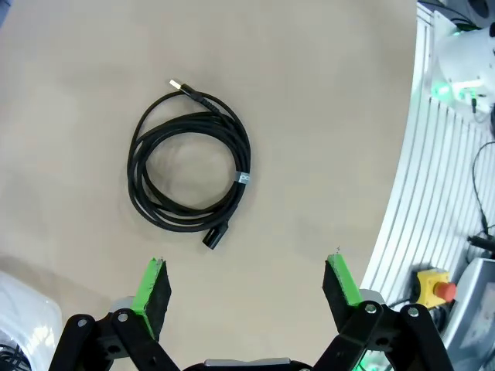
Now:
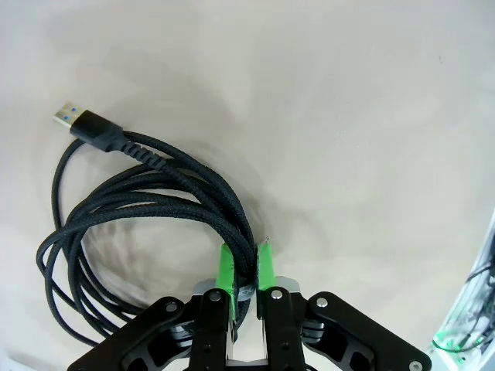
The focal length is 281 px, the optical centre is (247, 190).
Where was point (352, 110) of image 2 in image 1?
[306, 115]
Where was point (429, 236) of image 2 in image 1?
[343, 196]
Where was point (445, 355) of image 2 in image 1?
out of view
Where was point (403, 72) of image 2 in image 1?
[332, 105]
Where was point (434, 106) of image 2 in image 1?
[347, 124]
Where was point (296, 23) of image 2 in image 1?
[290, 75]
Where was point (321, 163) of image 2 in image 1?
[288, 135]
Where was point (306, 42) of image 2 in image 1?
[293, 83]
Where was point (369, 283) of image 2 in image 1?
[306, 217]
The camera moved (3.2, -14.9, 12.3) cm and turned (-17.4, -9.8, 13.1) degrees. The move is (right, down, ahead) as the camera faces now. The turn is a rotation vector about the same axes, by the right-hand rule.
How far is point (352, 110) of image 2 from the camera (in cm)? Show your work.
Match in image 1: (306, 115)
Lens distortion: too large to triangulate
Estimated depth ≈ 13.0 cm
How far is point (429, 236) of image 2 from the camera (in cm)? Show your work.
Match in image 1: (343, 196)
Lens distortion: too large to triangulate
Estimated depth ≈ 16.1 cm
